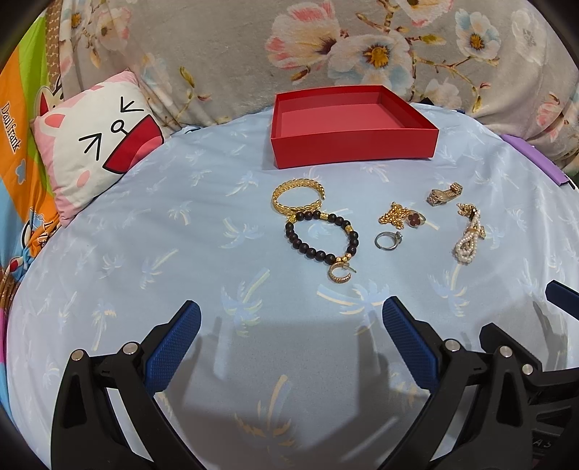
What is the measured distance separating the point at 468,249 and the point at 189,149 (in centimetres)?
47.8

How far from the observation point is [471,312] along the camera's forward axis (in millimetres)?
117

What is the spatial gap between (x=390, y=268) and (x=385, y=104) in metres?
0.42

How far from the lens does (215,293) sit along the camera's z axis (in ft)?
0.54

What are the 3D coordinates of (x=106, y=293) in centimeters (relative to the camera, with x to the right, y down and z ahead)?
(-19.4, 6.2, 17.0)

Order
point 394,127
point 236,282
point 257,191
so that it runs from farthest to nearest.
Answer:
point 394,127
point 257,191
point 236,282

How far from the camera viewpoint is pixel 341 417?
0.09 meters

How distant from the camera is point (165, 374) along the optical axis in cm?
6.6

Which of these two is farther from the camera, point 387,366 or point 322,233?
point 322,233

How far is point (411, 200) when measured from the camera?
0.713 ft

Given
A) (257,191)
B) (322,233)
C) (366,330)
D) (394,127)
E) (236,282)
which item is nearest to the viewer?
(366,330)

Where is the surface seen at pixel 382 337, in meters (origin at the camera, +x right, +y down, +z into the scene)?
(0.059, 0.065, 0.122)

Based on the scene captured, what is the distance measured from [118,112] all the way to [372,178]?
57.8 centimetres

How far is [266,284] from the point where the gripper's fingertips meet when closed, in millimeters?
39

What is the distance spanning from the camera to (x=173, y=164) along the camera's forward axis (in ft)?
1.26

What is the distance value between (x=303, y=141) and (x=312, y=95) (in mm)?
242

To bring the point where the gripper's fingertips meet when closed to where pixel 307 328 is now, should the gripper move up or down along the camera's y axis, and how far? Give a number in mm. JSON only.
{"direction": "down", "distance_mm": 26}

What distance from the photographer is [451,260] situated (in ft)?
0.50

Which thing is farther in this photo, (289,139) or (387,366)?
(289,139)

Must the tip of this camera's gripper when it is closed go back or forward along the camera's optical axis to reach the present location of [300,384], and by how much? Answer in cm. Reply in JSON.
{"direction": "back", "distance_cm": 2.2}

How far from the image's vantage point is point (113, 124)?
353 millimetres

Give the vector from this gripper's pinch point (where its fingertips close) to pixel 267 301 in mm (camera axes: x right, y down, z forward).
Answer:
(-16, 13, 24)

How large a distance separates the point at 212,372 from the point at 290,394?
0.05 m

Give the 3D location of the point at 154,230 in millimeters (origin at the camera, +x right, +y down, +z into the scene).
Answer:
(-164, -6, 236)

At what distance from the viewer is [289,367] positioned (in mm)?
118

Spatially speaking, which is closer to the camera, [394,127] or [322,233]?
[322,233]

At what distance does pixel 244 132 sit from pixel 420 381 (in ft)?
1.56
